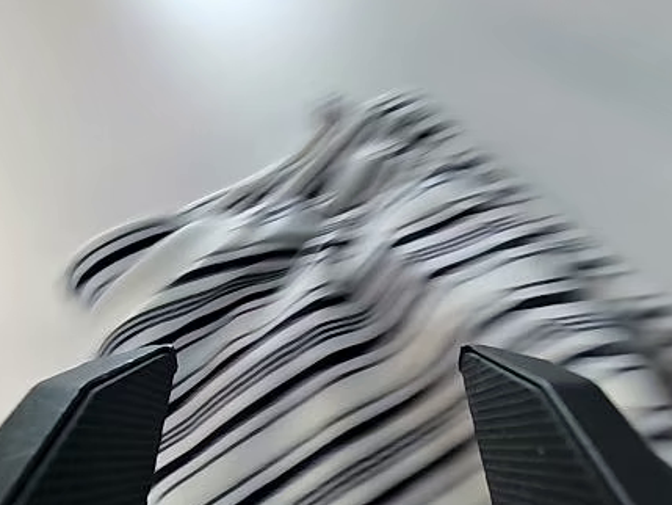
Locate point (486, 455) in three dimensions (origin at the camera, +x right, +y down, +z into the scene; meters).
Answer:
(0.029, 0.039, 0.088)

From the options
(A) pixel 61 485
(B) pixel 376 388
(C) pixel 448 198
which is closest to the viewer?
(A) pixel 61 485

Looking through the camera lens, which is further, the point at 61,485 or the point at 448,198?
the point at 448,198

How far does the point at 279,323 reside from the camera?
5.97 inches

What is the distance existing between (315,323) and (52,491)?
0.324 feet

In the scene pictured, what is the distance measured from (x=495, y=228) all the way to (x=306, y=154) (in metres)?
0.087

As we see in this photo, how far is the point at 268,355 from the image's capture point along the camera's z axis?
0.146m

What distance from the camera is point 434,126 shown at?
215mm

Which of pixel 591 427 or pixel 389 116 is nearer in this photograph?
pixel 591 427

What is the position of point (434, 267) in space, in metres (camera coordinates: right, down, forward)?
(0.032, 0.005, 0.156)

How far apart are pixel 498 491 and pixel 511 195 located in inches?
4.90

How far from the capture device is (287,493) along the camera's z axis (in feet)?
0.402

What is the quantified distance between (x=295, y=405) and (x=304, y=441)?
1.1 centimetres

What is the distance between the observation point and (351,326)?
147mm

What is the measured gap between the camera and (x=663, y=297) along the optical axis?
15.0 cm

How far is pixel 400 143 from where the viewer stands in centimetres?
20.9

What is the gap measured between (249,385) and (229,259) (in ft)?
0.158

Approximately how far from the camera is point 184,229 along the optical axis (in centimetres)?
18.1

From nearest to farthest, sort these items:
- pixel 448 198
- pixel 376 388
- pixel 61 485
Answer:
1. pixel 61 485
2. pixel 376 388
3. pixel 448 198

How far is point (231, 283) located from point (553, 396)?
122mm

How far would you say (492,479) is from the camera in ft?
0.277

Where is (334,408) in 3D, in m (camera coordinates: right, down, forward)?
(0.000, 0.045, 0.133)
